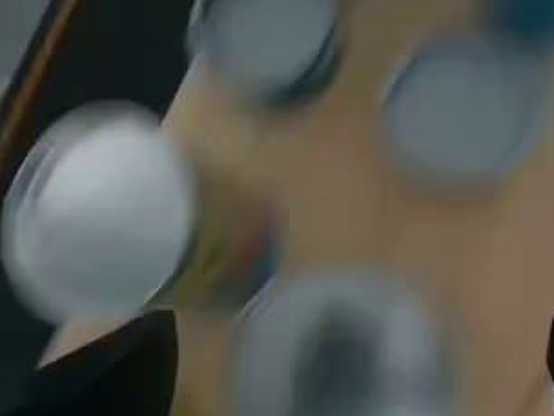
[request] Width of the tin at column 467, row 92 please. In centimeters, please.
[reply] 6.1
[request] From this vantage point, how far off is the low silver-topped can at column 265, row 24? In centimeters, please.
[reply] 25.4
